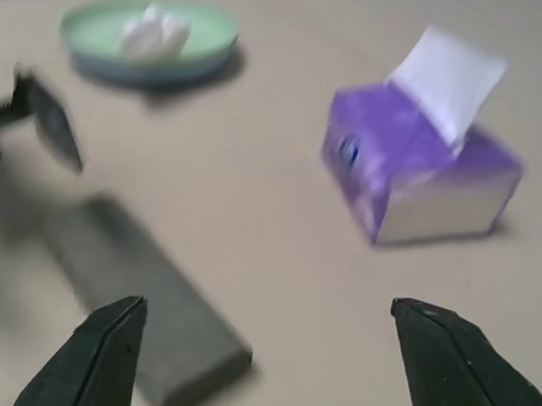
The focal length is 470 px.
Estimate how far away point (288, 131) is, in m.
0.43
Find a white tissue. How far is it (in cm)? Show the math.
Pixel: (446, 74)
Edges: (425, 113), (466, 42)
Apparent span = √((466 − 425)² + (113 − 42)²) = 82 px
Real span ≈ 5.5 cm
Distance = focal length × real span / apparent span = 470 × 5.5 / 82 = 31.5 cm
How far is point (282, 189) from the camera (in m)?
0.37
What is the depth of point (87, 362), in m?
0.09
